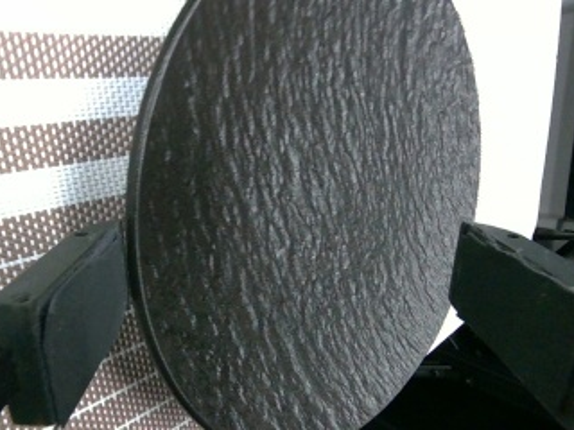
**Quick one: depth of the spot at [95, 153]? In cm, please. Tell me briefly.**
Somewhere near 10.7 centimetres.

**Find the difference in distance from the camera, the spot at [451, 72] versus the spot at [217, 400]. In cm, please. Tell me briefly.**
Close to 8.0 centimetres.

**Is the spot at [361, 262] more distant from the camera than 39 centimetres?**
nope

